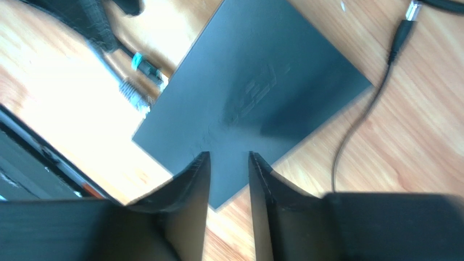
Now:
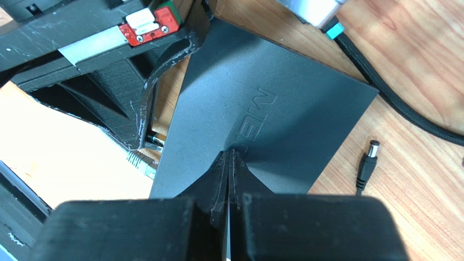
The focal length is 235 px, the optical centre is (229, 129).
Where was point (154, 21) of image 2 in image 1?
out of view
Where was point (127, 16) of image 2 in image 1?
out of view
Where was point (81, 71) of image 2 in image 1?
out of view
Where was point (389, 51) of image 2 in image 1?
out of view
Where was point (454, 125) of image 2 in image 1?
out of view
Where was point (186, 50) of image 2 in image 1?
moved
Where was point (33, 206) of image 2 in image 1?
[25, 142]
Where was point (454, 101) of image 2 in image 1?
out of view
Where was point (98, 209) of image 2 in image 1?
on the gripper
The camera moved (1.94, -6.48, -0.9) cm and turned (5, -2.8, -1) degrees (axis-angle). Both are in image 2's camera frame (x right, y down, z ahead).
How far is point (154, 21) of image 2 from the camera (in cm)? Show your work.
Same point in image 1: out of view, so can't triangulate
Depth ≈ 7.4 cm
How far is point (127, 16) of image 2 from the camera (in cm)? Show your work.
Same point in image 1: out of view, so can't triangulate
Depth ≈ 7.2 cm
